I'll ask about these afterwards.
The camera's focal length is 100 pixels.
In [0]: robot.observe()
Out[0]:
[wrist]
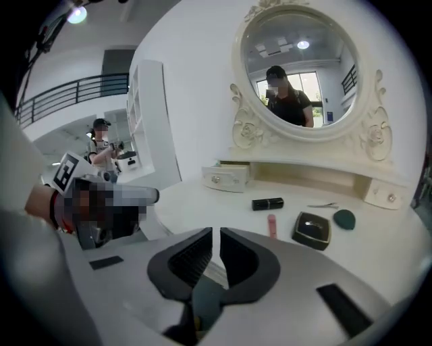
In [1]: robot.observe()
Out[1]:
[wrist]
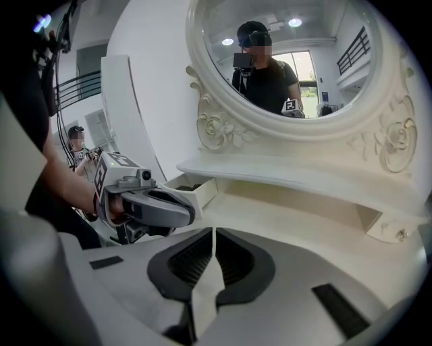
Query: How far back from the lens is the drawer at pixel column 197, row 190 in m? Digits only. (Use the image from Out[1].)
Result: 0.235
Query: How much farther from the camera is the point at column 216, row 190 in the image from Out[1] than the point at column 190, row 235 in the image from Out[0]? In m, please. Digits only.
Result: 0.215
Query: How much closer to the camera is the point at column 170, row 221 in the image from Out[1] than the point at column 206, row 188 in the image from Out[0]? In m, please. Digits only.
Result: 0.262
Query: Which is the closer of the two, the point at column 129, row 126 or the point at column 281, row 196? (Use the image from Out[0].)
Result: point at column 281, row 196
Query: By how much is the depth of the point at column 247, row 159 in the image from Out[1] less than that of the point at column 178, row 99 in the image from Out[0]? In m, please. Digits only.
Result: 0.411
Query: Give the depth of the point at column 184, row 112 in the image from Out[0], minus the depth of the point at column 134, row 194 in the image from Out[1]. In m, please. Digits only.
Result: 0.577
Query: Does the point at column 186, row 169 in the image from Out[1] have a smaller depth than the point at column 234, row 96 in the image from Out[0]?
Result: Yes
